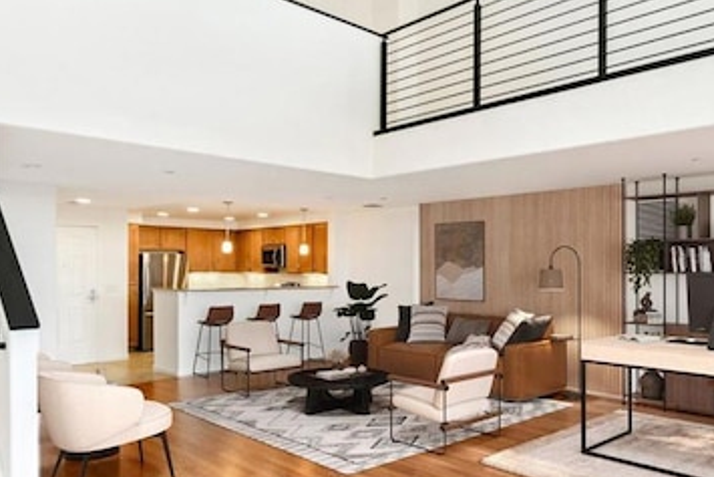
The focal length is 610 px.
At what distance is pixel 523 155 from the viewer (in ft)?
17.3

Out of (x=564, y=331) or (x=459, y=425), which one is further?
(x=564, y=331)

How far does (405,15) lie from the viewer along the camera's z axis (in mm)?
8747

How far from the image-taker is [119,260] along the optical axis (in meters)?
10.7

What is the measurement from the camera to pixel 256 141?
585 cm

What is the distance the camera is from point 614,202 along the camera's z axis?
271 inches

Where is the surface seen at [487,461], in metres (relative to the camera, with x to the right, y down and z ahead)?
(1.04, 1.78, 4.63)

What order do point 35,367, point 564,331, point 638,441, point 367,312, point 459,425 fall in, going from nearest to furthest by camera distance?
point 35,367
point 638,441
point 459,425
point 564,331
point 367,312

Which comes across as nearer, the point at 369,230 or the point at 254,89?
the point at 254,89

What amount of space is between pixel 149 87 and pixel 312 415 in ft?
11.1

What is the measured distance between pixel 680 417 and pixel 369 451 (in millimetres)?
3214

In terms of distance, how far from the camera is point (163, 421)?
464 cm

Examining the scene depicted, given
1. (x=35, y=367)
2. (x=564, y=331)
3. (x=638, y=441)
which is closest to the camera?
(x=35, y=367)

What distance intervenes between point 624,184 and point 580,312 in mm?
1644

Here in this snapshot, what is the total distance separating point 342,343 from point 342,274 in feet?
4.07

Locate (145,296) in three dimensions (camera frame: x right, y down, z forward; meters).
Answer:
(-3.89, 1.16, 12.39)

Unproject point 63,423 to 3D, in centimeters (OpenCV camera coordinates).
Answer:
(-189, 124, 432)

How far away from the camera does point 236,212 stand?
479 inches

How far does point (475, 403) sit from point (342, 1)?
610 cm

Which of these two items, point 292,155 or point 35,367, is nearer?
point 35,367

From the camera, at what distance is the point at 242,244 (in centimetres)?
1457

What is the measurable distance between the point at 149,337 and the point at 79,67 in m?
8.29

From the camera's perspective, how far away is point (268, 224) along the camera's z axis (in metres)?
13.6
